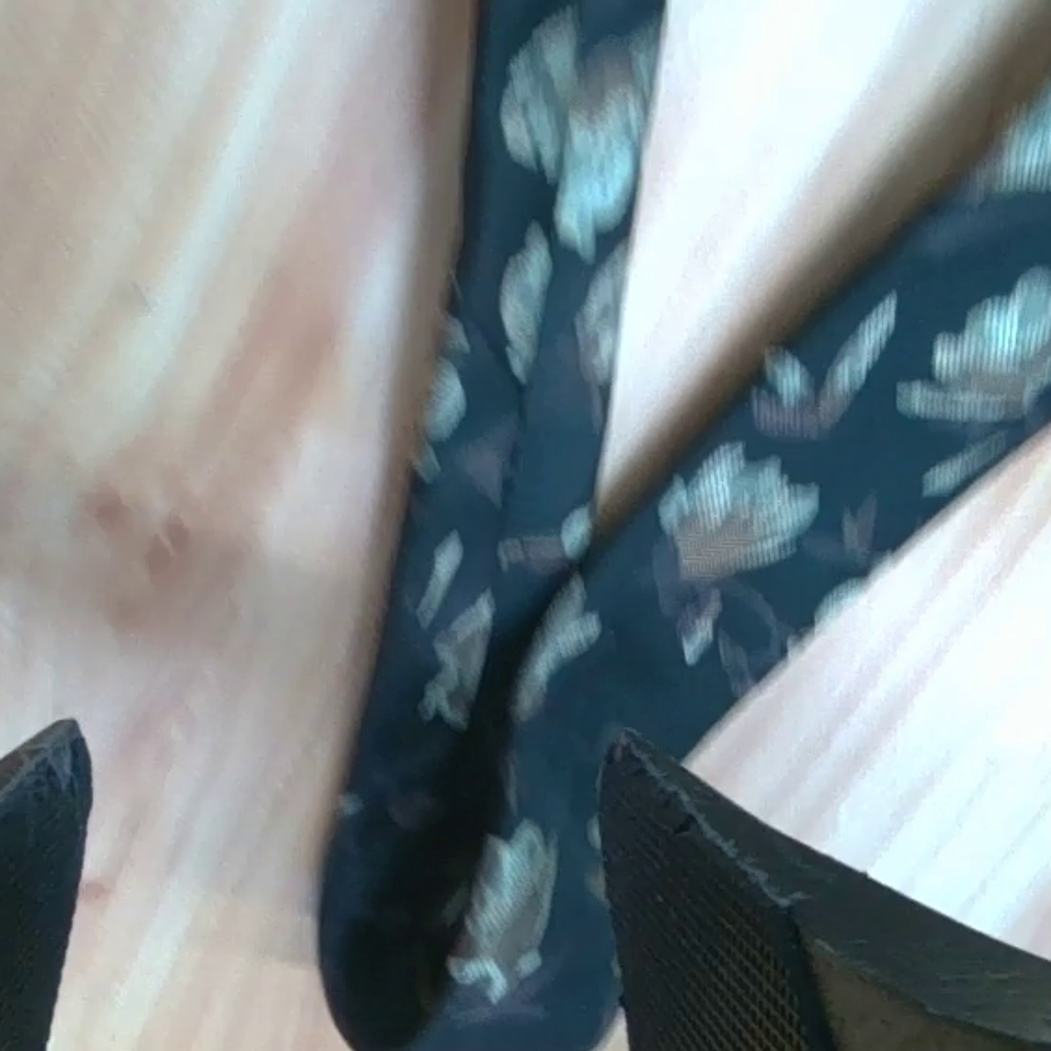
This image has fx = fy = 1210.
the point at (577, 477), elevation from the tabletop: 0.0 inches.
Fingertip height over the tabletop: 2.4 inches.
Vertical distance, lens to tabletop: 7.1 inches.
